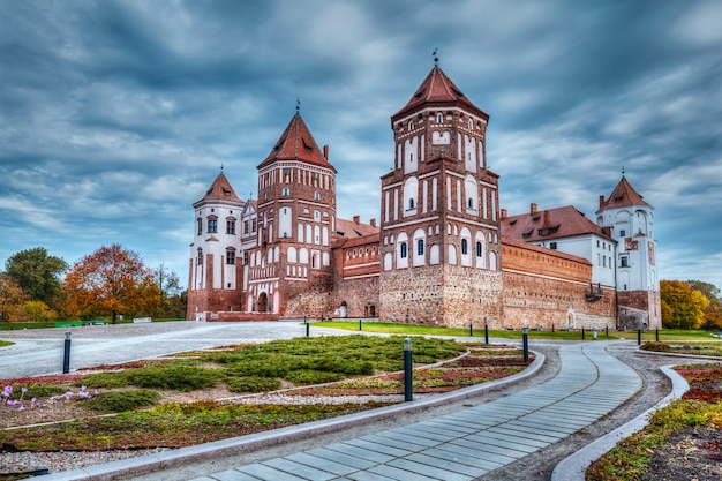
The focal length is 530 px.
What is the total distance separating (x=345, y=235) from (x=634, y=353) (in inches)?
1882

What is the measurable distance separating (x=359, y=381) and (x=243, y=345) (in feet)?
28.1

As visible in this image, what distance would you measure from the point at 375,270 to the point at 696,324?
56.9m

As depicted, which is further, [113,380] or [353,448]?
[113,380]

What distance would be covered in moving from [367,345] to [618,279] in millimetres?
61456

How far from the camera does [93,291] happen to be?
47.8m

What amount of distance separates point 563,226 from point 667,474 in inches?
2629

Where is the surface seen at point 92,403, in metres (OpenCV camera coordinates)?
(-3.93, 2.38, 7.72)

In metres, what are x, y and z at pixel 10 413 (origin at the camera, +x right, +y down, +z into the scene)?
(-4.77, 2.36, 7.18)

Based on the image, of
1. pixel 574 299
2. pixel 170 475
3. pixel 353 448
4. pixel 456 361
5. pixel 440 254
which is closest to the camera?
pixel 170 475

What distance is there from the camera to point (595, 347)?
68.5 feet

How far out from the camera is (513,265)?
49.2m

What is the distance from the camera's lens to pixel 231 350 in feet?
53.1

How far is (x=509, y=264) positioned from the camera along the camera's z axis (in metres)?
48.6

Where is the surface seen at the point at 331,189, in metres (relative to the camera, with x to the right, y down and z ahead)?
(-3.31, -5.71, 59.22)

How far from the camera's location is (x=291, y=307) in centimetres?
5328

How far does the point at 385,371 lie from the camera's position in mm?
12352

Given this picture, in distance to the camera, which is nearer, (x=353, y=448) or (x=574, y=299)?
(x=353, y=448)

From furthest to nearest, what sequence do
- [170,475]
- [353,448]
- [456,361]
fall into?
[456,361] > [353,448] > [170,475]

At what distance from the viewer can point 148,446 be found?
17.8ft

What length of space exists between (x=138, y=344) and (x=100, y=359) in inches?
210

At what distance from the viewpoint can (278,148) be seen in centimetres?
5869

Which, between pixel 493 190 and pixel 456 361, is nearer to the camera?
pixel 456 361
